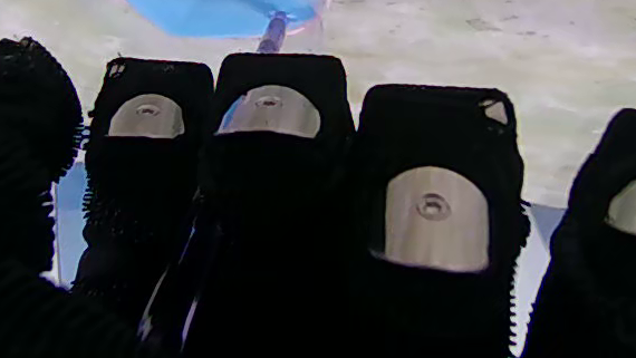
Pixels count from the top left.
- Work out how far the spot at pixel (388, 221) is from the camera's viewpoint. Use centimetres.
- The depth is 8.0 cm.
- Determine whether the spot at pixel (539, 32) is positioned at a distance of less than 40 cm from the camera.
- yes
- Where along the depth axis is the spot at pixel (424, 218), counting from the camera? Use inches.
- About 3.1 in.
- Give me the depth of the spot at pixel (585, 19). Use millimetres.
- Close to 179 mm.
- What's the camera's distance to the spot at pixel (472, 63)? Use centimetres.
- The spot at pixel (472, 63) sits about 21.3 cm away.
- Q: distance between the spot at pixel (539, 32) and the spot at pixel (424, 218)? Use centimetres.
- Around 13.3 cm, point to point.
